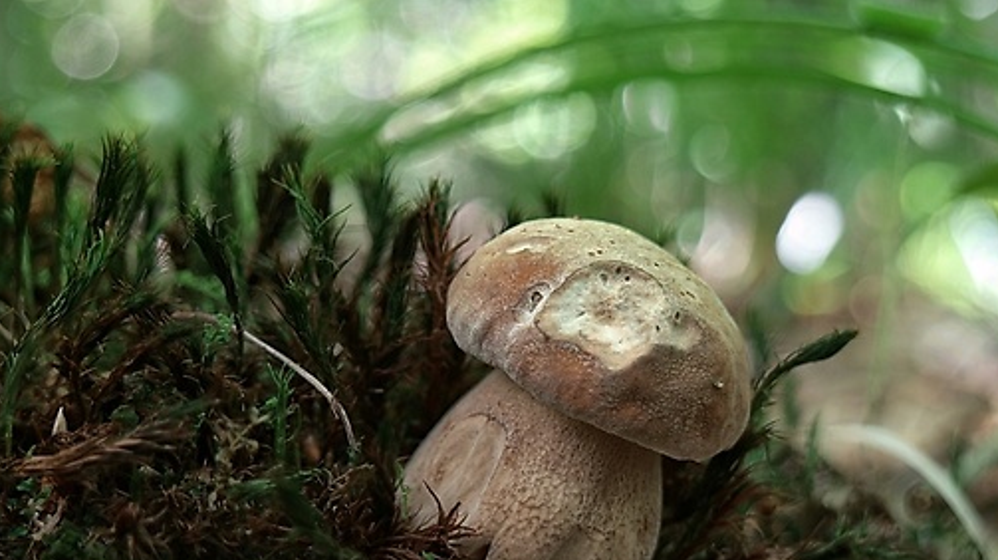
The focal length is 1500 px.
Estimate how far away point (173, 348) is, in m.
0.333
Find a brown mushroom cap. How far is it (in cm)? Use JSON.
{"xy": [606, 334], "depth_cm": 33.1}
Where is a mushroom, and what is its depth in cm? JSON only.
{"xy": [574, 414], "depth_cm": 33.1}
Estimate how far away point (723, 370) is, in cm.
33.4
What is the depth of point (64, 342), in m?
0.323
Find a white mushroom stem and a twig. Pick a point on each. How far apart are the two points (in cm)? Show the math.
White mushroom stem: at (540, 503), depth ≈ 35.2 cm
Twig: at (290, 366), depth ≈ 33.9 cm
Gap in the image plane ≈ 6.6 cm
Depth gap = 35.2 − 33.9 = 1.3 cm
Straight-line distance = √(gap in the image plane² + depth gap²) = √(6.6² + 1.3²) = 6.7 cm
